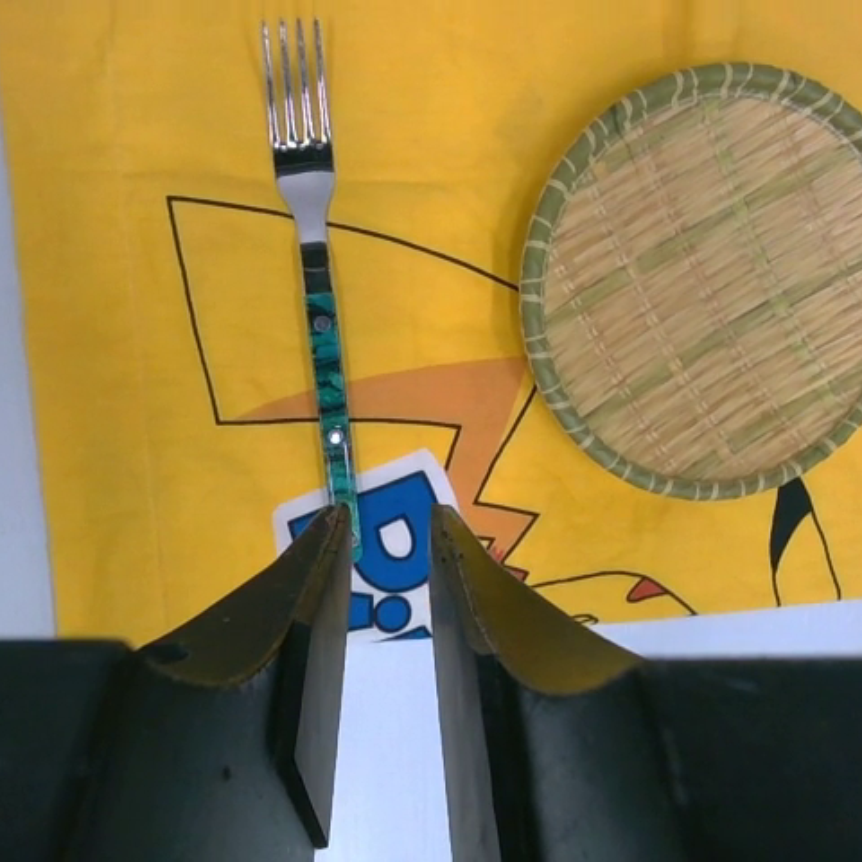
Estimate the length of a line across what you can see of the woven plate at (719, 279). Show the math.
Physical size ≈ 17.8 cm
Edges: (720, 65), (720, 500)
Apparent size = 500 - 65 = 435 px
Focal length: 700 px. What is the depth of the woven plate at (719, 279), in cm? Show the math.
Depth = focal length × physical size / apparent size = 700 × 17.8 / 435 = 28.6 cm
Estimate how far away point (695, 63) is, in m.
0.290
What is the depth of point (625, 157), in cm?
28.2
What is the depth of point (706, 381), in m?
0.307
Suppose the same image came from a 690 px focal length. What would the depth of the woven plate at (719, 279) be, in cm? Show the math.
Depth = focal length × physical size / apparent size = 690 × 17.8 / 435 = 28.2 cm
